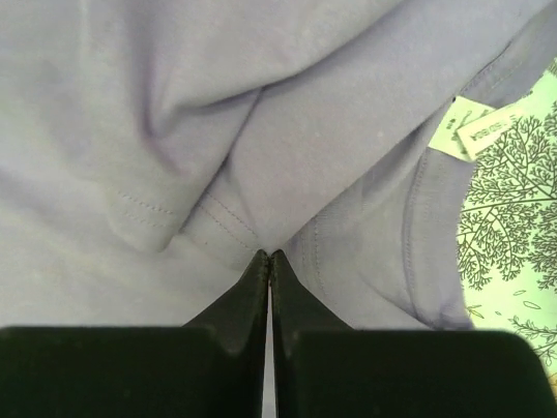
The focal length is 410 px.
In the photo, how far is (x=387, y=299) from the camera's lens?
19.5 centimetres

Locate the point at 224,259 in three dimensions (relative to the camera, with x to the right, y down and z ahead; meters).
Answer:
(-0.026, 0.024, 0.196)

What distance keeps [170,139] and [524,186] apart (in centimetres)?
15.8

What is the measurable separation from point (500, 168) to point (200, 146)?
0.133 metres

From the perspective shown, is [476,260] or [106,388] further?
[476,260]

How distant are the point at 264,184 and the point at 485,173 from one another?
0.101 m

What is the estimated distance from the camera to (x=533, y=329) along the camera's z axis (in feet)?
0.672

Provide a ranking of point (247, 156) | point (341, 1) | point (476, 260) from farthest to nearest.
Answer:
point (476, 260), point (247, 156), point (341, 1)

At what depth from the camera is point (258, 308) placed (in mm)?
92

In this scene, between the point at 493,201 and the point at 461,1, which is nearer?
the point at 461,1

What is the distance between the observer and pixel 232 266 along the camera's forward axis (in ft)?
0.651

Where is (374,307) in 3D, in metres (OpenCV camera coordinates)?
(0.046, 0.048, 0.196)

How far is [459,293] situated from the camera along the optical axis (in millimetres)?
195

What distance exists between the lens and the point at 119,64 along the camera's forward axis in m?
0.144

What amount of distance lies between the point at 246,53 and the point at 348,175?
0.063 meters

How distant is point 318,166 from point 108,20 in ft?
0.313

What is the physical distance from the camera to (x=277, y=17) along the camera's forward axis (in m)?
0.147

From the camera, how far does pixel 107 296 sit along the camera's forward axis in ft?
0.686

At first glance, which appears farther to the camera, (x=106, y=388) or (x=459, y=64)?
(x=459, y=64)

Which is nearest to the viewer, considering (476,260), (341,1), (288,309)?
(288,309)

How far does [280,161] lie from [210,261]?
0.063 m

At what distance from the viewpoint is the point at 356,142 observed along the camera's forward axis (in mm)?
166

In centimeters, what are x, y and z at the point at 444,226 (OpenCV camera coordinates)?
(7.5, 0.8, 18.4)
